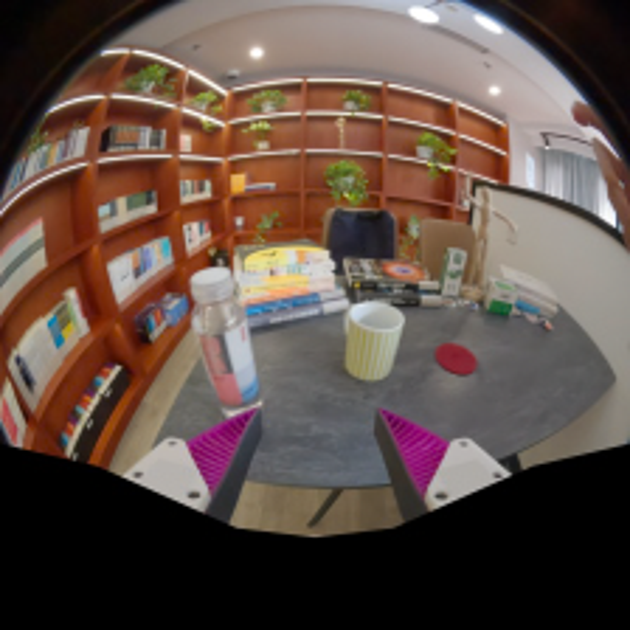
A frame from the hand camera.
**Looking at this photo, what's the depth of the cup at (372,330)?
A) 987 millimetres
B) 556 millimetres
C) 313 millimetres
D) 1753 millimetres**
C

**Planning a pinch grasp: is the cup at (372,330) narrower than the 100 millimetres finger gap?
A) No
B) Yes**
B

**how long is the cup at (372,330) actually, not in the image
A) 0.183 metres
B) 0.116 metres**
B

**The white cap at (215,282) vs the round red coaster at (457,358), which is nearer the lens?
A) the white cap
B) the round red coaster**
A

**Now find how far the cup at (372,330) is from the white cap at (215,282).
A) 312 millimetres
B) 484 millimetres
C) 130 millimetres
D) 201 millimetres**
D

